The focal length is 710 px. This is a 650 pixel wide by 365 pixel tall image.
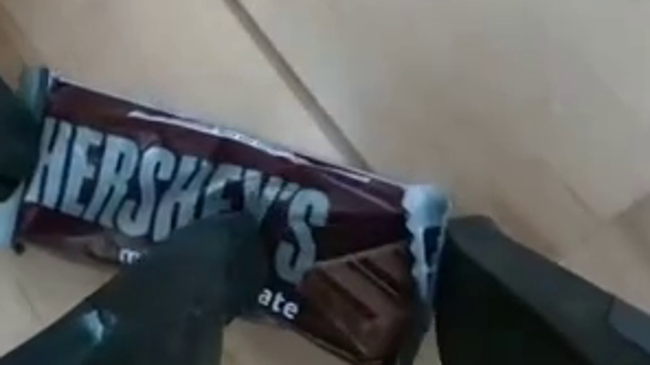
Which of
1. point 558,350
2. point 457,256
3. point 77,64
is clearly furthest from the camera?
point 77,64

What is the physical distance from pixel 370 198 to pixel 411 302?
0.015m

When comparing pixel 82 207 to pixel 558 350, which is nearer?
pixel 558 350

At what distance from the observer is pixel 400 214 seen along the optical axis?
4.06 inches

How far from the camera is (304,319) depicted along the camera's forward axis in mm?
106

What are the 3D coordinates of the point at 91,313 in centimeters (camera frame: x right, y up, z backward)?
(-2.3, -1.3, -7.0)

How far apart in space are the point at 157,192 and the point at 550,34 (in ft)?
0.206

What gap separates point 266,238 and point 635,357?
0.174ft

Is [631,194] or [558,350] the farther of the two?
[631,194]

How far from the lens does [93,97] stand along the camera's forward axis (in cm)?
11.4

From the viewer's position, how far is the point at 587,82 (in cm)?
10.1

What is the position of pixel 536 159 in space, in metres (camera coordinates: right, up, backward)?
(0.030, 0.003, -0.103)

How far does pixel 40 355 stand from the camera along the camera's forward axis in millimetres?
62

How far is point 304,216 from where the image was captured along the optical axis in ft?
0.342

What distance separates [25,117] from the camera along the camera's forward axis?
11.4 cm

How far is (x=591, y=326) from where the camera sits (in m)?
0.073

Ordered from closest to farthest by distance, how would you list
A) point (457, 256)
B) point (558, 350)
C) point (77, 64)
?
point (558, 350) < point (457, 256) < point (77, 64)

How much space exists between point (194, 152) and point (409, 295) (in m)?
0.038

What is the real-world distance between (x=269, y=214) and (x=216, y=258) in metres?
0.018

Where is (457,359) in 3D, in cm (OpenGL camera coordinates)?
(1.7, -2.3, -9.7)

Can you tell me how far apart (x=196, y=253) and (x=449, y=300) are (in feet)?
0.115

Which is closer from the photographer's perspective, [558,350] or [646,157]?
[558,350]

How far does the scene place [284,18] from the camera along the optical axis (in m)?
0.109
